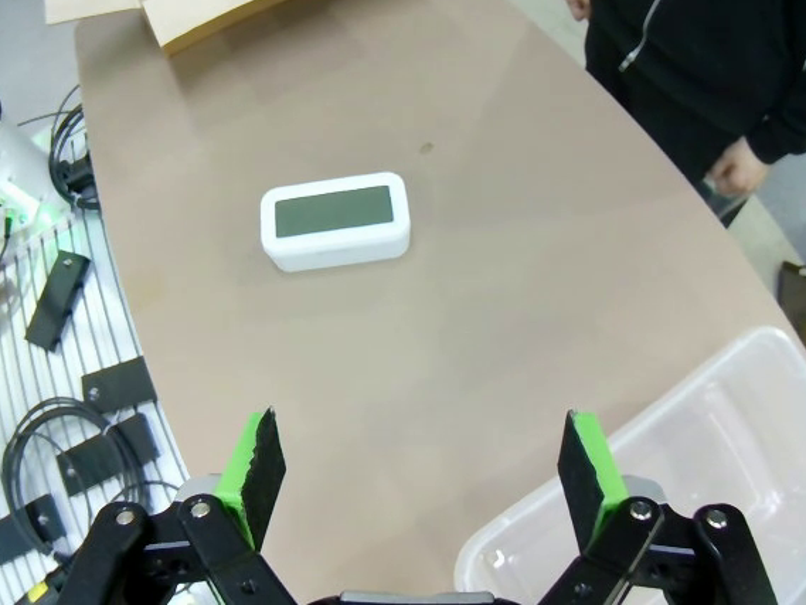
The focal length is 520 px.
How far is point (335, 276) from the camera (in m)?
0.441
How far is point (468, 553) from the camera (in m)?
0.309
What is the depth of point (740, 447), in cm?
33.6
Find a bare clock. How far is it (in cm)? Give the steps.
Location: (335, 220)
Opposite edges: (260, 232), (408, 213)
Size in the image = √((408 - 260)² + (232 - 213)²) = 149 px
Physical size ≈ 12.4 cm
Depth = focal length · physical size / size in the image = 520 · 12.4 / 149 = 43.3 cm
